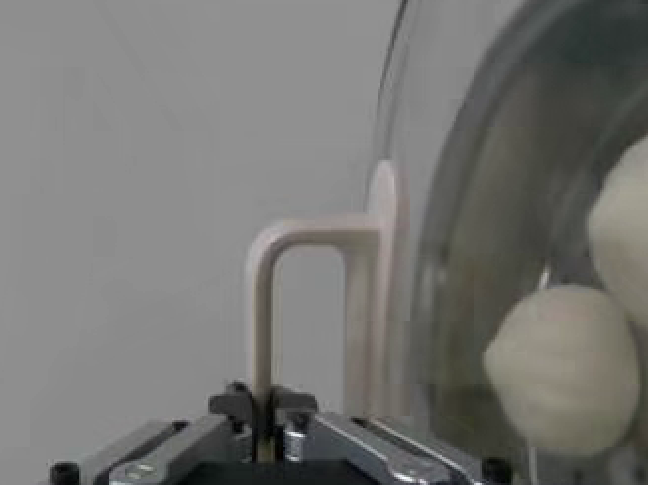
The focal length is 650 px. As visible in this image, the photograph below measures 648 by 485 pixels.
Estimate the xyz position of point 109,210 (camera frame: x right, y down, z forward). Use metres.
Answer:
(-0.165, -0.024, 0.483)

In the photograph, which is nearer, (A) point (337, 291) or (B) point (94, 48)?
(B) point (94, 48)

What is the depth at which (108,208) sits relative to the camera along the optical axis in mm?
483

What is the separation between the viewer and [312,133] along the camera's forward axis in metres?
0.499

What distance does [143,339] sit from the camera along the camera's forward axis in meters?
0.499

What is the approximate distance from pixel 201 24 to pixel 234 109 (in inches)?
2.62

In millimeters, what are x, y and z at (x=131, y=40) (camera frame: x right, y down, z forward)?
(-143, -150, 470)

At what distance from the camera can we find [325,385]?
527 millimetres

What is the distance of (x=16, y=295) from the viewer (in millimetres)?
483

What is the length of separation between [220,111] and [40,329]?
0.222 m

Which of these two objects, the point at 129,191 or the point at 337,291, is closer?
the point at 129,191

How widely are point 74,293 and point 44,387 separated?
8.1cm

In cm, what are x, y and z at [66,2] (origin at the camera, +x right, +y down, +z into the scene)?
(-19.1, -17.9, 46.1)

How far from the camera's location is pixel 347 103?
1.640ft

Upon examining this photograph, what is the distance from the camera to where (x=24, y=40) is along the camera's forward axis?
1.512 feet

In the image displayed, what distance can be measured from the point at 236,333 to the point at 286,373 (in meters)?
0.052

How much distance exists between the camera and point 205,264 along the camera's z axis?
1.633 feet

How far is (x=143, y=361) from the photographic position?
0.501 meters

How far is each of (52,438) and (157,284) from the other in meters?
0.155

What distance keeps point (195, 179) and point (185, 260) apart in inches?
2.48
